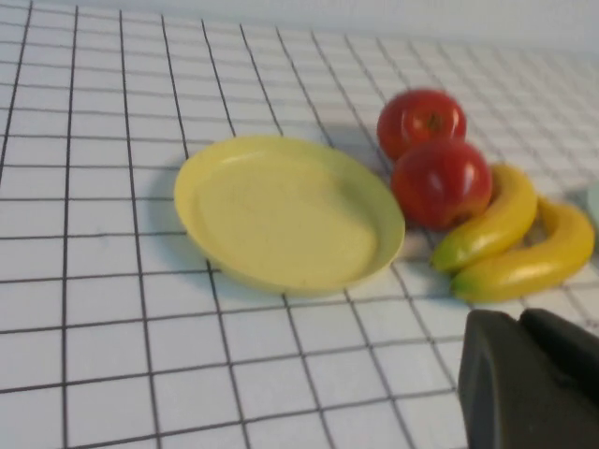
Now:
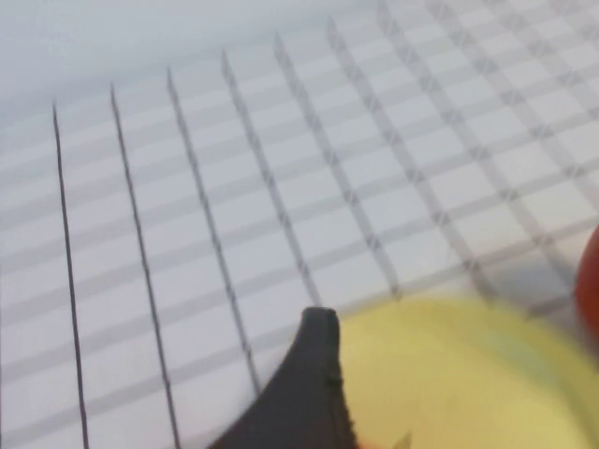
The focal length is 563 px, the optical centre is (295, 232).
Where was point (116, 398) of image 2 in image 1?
[91, 133]
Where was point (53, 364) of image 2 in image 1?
[49, 105]
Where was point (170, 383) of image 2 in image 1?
[131, 136]
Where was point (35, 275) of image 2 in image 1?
[44, 57]
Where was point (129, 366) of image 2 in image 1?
[104, 120]
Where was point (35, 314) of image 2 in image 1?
[40, 77]
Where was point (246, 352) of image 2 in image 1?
[186, 134]
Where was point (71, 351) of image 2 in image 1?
[63, 102]
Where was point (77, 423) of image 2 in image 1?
[60, 137]
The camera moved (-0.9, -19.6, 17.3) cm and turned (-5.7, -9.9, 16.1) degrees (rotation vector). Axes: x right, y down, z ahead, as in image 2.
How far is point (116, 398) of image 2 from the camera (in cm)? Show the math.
Same point in image 1: (91, 133)
Lens distortion: small
With the camera's turn undone = (91, 133) rotated by (5.7, 9.9, -16.1) degrees = (166, 127)
Disparity in y = 127 − 398 = -271 px
Pixels from centre = 127 − 232 = -105 px
Depth = (focal length × move down − pixels from centre × move ahead) ÷ disparity = (563 × (-19.6) − (-105) × 17.3) ÷ (-271) = (-11034.8 − (-1816.5)) ÷ (-271) = -9218.3 ÷ (-271) = 34.0 cm
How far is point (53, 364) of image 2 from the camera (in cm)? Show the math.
Same point in image 1: (49, 105)
Lens distortion: small
With the camera's turn undone = (49, 105) rotated by (5.7, 9.9, -16.1) degrees = (121, 113)
Disparity in y = 113 − 364 = -251 px
Pixels from centre = 113 − 232 = -119 px
Depth = (focal length × move down − pixels from centre × move ahead) ÷ disparity = (563 × (-19.6) − (-119) × 17.3) ÷ (-251) = (-11034.8 − (-2058.7)) ÷ (-251) = -8976.1 ÷ (-251) = 35.8 cm
